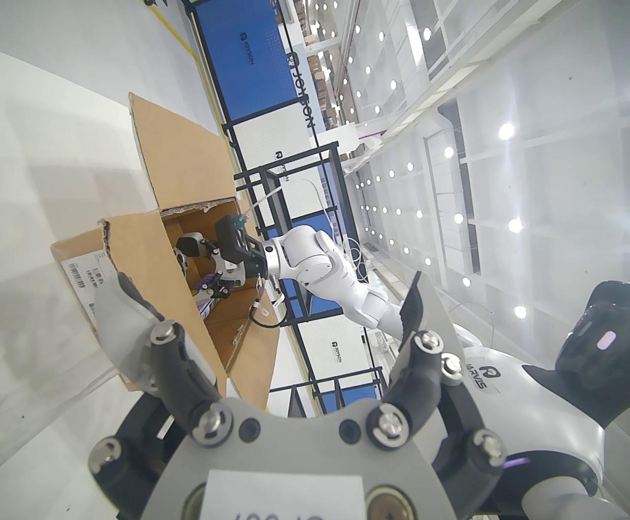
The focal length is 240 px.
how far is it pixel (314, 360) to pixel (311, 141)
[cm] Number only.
319
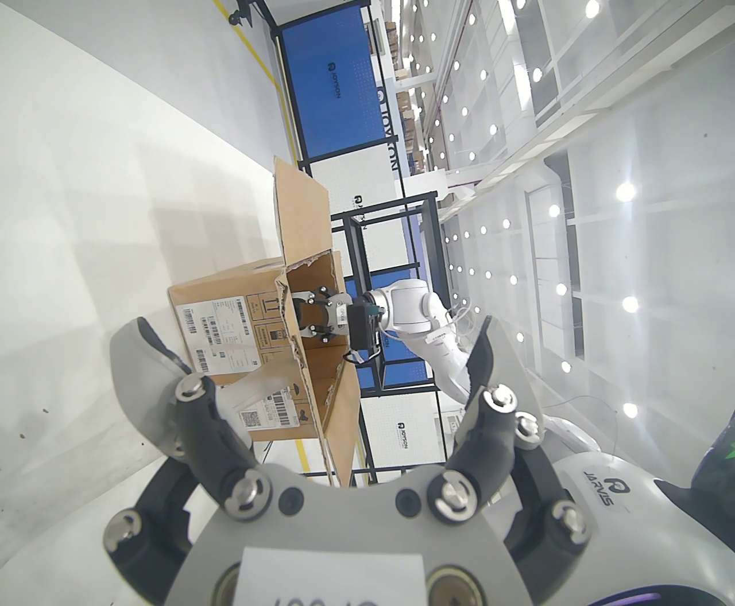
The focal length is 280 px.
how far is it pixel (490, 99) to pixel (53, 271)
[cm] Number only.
579
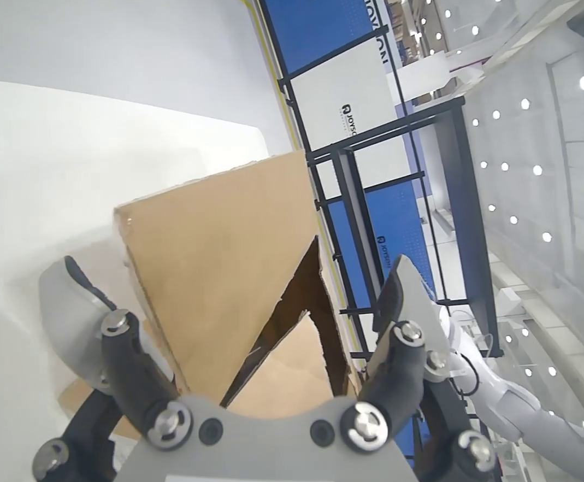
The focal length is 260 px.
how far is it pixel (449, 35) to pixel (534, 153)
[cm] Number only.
228
